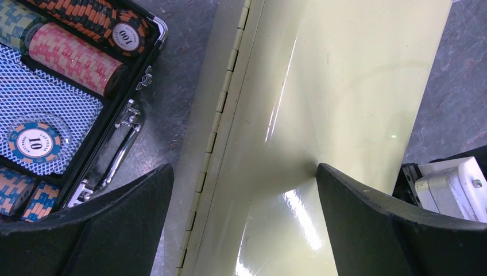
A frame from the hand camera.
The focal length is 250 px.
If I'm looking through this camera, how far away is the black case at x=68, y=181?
Around 24.1 cm

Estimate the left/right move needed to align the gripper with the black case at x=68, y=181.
Left: 17.3 cm

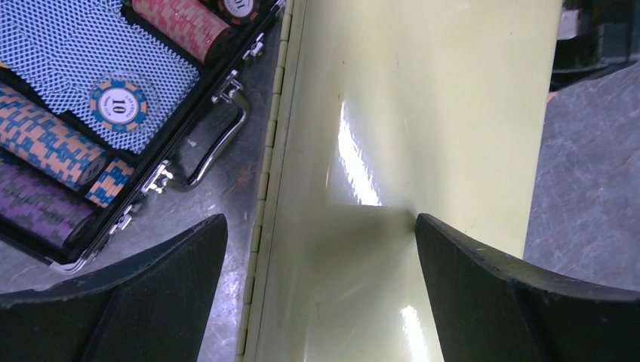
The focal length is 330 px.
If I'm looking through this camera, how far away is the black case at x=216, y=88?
Around 26.7 cm

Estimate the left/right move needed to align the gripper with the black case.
Left: 8.6 cm

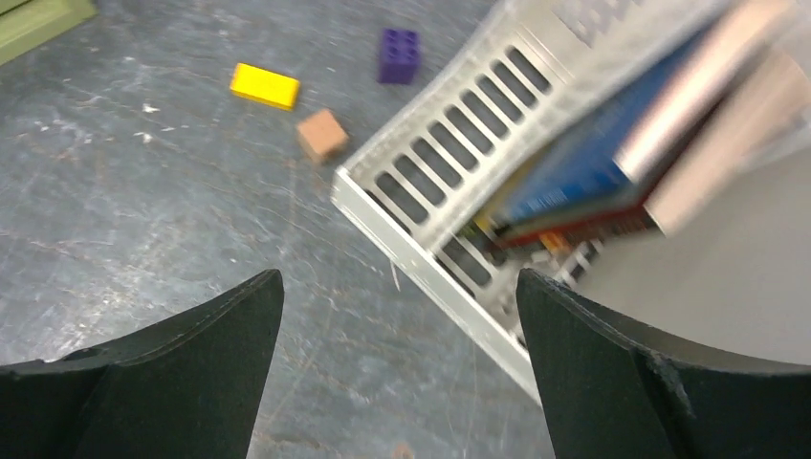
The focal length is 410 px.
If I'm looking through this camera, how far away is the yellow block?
Around 34.7 cm

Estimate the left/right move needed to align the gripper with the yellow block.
Left: 11.2 cm

